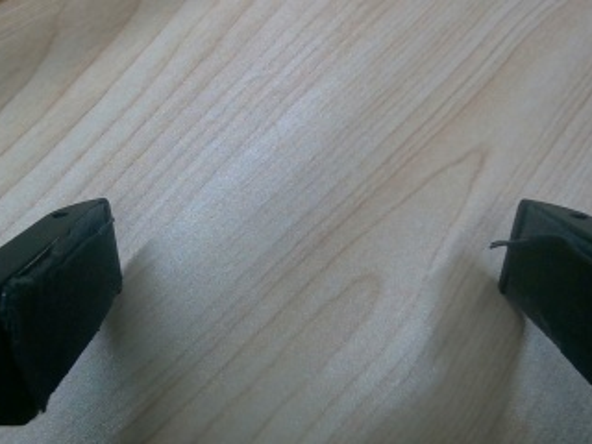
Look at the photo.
point <424, 182> camera depth ... 10.9 cm
point <267, 345> depth estimate ... 9.1 cm
farther one between point <359, 239> and point <385, 39> ... point <385, 39>
point <374, 132> z distance from camera ... 11.5 cm
dist point <374, 132> to point <437, 56> ... 3.6 cm
viewer distance to point <437, 56> ... 12.7 cm
point <121, 30> camera range ... 12.7 cm
estimated 3D distance, point <121, 30> to point <267, 345> ... 10.9 cm
